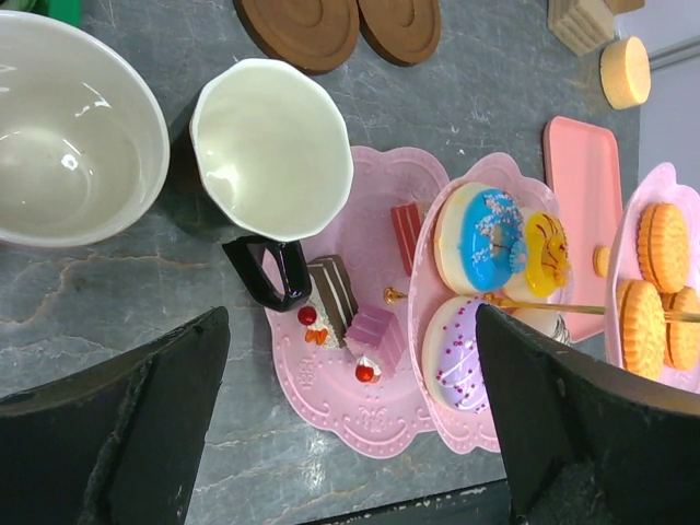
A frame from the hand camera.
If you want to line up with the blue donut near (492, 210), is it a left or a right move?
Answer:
right
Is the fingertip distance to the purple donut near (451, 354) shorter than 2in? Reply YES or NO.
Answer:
NO
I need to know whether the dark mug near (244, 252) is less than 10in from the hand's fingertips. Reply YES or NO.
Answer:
YES
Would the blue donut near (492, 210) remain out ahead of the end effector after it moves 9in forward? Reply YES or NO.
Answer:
NO
